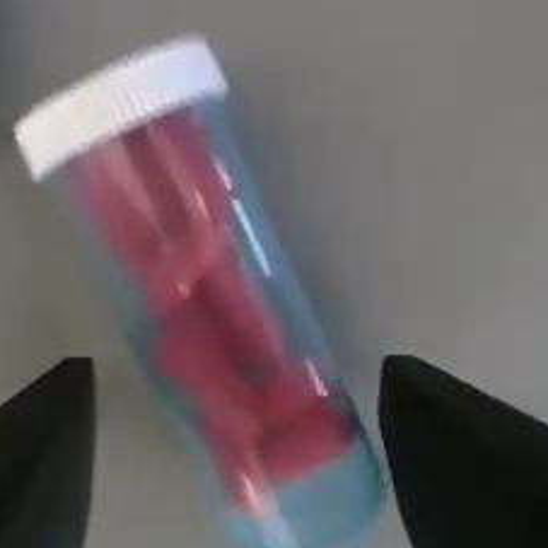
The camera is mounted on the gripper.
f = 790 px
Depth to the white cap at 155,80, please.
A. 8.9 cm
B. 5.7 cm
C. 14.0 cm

A.

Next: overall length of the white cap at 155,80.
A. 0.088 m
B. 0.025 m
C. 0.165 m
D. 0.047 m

B.

